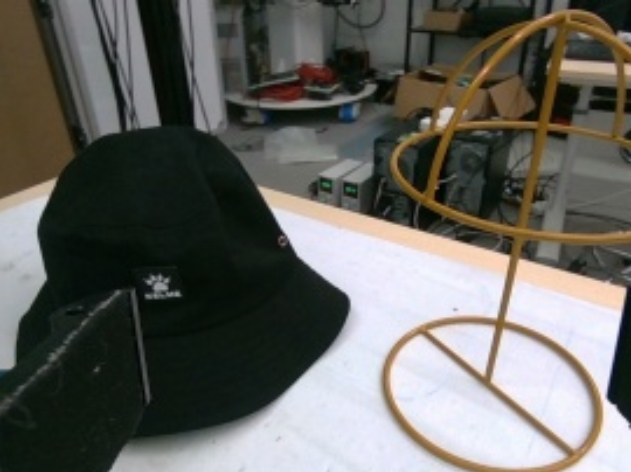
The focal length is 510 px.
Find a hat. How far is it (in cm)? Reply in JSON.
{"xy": [160, 225], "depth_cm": 33.4}
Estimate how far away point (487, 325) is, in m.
0.442
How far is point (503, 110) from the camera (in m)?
2.463
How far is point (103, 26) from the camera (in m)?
1.337
